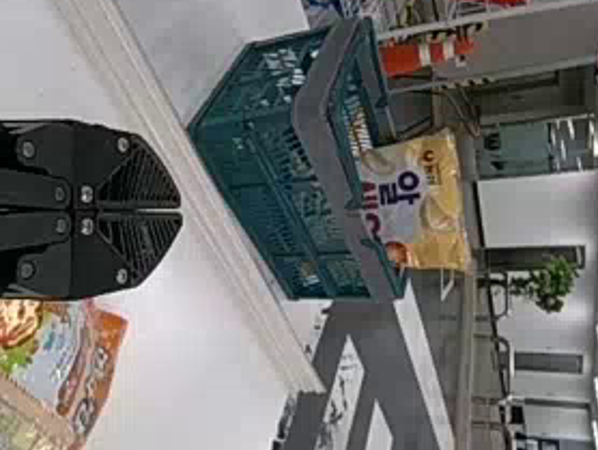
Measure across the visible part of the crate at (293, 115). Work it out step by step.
Actual size ≈ 32.8 cm
Opposite edges: (273, 42), (327, 297)
Size in the image = √((327 − 273)² + (297 − 42)²) = 261 px
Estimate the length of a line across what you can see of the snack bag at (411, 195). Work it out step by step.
Actual size ≈ 16.3 cm
Opposite edges: (405, 143), (420, 267)
Size in the image = √((420 − 405)² + (267 − 143)²) = 125 px
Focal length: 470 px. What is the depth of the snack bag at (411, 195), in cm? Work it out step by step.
Distance = focal length × actual size ÷ size in the image = 470 × 16.3 ÷ 125 = 61.3 cm
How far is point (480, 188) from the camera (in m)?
9.581
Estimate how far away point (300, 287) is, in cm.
63.4
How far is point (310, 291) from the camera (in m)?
0.637
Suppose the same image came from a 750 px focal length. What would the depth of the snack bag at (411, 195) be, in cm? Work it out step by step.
Distance = focal length × actual size ÷ size in the image = 750 × 16.3 ÷ 125 = 97.8 cm
